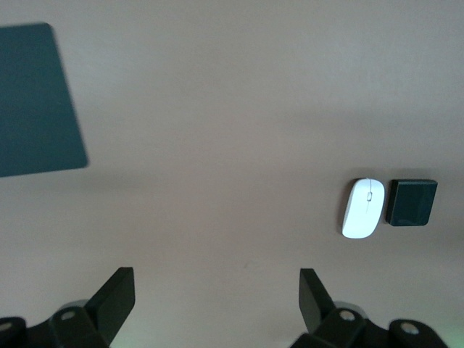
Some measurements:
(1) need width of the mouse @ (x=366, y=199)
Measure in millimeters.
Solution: Approximately 61 mm.
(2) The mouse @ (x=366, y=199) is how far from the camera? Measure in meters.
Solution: 0.467 m, roughly.
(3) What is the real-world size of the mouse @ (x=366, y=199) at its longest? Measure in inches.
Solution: Around 4.2 in long.
